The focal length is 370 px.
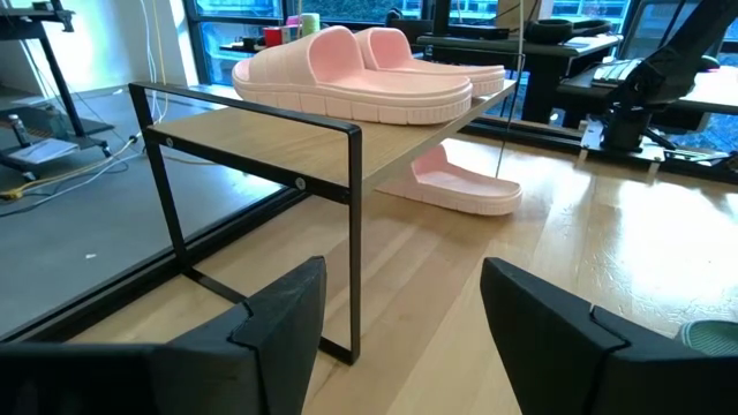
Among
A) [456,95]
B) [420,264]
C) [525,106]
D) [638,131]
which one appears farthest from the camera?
[525,106]

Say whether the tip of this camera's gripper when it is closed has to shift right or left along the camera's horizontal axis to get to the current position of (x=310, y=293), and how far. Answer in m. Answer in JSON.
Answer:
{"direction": "left", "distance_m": 0.024}

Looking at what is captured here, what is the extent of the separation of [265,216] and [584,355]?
41.6 centimetres

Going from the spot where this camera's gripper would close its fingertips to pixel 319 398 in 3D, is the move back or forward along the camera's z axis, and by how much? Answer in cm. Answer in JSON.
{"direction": "forward", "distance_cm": 13.8}

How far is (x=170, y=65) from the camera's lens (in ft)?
13.27

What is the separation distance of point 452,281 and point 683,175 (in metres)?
0.49

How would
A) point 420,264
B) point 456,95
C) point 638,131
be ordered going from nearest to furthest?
point 456,95 < point 420,264 < point 638,131

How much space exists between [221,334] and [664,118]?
1.03 m

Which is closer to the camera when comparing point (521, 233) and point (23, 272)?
point (521, 233)

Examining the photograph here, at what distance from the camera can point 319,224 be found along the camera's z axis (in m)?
0.44

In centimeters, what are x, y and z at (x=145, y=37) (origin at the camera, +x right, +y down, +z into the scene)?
(-233.1, -178.6, 379.8)

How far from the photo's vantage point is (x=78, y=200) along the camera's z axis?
7.264 ft

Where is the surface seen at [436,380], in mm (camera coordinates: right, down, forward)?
(45, 119, 260)

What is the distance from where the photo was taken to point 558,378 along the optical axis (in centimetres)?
7.1

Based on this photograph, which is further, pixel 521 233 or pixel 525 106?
pixel 525 106

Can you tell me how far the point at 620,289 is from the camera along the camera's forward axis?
34.7cm

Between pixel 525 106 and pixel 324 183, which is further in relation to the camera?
pixel 525 106

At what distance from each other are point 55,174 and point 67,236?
2.912 feet

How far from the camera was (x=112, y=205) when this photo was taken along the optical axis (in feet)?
7.08

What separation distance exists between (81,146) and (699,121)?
3314 mm

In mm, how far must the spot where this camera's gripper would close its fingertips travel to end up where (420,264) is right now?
273

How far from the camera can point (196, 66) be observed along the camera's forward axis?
4212 millimetres

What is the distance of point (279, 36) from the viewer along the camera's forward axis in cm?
192.9

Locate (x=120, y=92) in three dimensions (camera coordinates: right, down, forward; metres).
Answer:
(-2.895, -1.358, 4.244)

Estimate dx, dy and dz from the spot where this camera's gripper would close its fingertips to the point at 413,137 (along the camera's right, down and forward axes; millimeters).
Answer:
(19, -72, 160)

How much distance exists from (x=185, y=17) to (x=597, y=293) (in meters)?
4.81

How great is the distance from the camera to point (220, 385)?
4.5 cm
